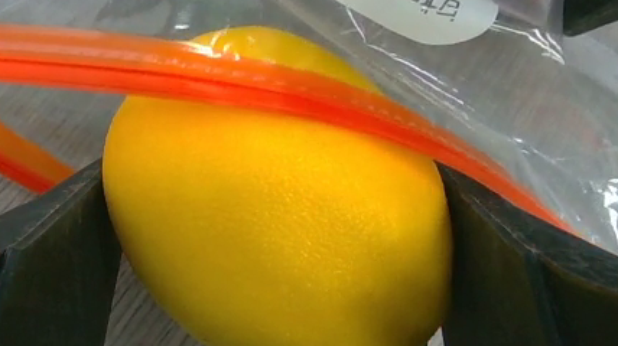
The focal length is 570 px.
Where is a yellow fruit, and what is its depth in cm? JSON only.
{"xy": [289, 238], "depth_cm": 9.6}
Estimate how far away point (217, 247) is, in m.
0.098
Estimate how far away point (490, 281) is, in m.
0.097
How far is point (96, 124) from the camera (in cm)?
17.9
